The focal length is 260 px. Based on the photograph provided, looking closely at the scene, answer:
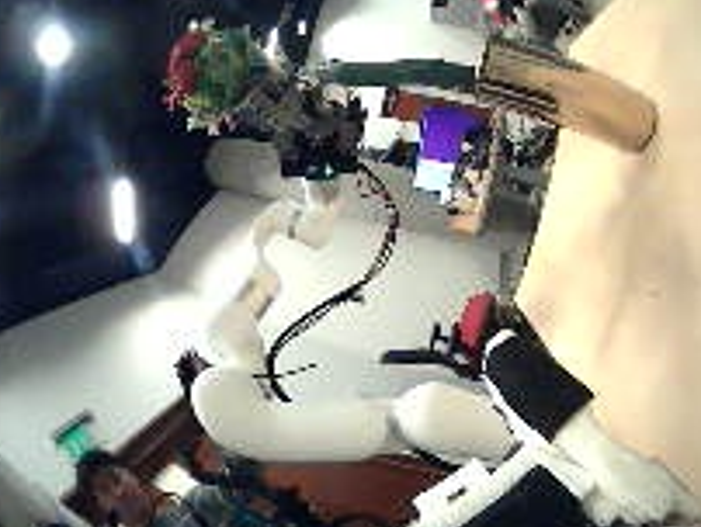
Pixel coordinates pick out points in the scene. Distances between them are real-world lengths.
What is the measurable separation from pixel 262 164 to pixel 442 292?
2.486 metres

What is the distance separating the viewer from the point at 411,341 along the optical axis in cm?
242.8

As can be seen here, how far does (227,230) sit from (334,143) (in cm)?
302.6

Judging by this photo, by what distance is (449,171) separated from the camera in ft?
7.424

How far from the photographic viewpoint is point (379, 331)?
2508mm

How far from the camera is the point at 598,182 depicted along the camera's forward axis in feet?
1.182

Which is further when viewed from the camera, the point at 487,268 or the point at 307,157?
the point at 487,268

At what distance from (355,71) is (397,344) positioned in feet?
7.813

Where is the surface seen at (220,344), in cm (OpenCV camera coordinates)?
(-20.1, 12.7, 38.5)

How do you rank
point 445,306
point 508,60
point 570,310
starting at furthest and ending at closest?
point 445,306, point 570,310, point 508,60

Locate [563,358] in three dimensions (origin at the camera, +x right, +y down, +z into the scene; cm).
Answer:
(39.0, 18.9, 38.7)

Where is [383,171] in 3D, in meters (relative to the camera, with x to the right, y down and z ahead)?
(0.370, -1.060, 2.936)

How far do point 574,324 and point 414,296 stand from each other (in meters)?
2.313

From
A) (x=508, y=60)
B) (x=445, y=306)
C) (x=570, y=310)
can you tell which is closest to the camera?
(x=508, y=60)

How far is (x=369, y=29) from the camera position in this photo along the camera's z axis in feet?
11.808

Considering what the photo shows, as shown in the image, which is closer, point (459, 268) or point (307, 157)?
point (307, 157)

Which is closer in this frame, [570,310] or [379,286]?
[570,310]

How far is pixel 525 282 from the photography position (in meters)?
0.658

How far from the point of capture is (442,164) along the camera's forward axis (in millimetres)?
2240

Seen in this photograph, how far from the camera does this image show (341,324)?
2.553 metres

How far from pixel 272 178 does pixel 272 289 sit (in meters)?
2.751

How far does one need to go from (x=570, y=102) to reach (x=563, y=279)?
0.358 metres

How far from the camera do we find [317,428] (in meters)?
0.327
